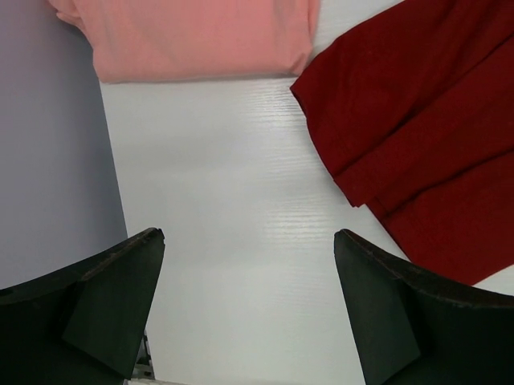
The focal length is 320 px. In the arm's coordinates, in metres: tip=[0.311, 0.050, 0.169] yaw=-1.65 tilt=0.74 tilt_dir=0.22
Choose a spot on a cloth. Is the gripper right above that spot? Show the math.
Cloth: at (405, 102)
Going straight down, the gripper lands at: (297, 183)
Error right in the picture: about 0.089 m
Error up in the picture: about 0.070 m
Picture right, in the arm's axes = (cos(yaw), sin(yaw)) = (cos(-1.65), sin(-1.65)) = (-0.079, -0.997)
Picture up, in the arm's axes = (-sin(yaw), cos(yaw)) = (0.997, -0.079)
Move = error right * picture right + error up * picture up = 0.089 * (-0.079, -0.997) + 0.070 * (0.997, -0.079) = (0.063, -0.094) m
New position = tip + move = (0.311, 0.050) + (0.063, -0.094) = (0.374, -0.044) m
Length of the move = sqrt(0.063^2 + (-0.094)^2) = 0.113 m
Lined up (within 0.02 m)? 0.113 >= 0.02, so no
